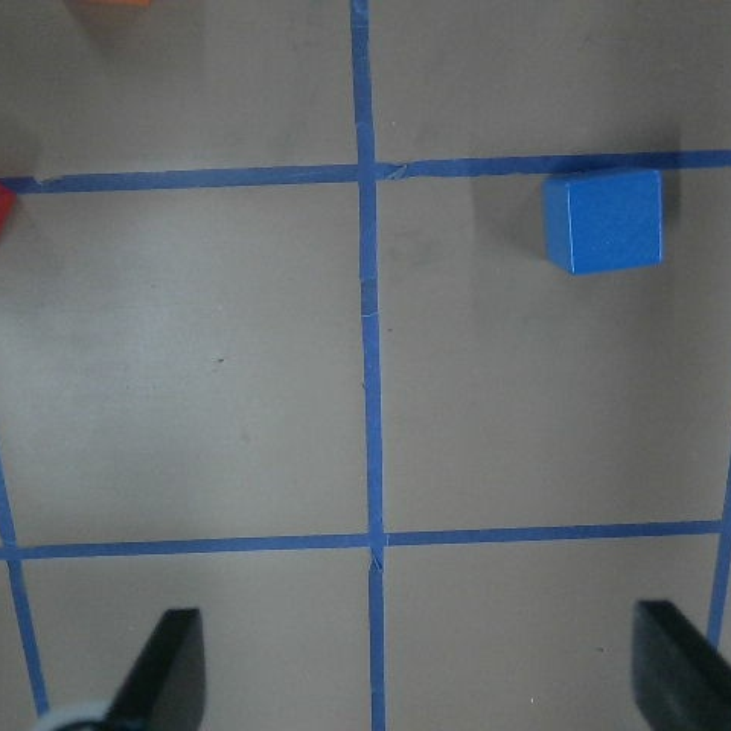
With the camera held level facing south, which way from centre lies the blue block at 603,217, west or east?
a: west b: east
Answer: a: west
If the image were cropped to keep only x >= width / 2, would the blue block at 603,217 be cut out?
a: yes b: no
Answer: b: no
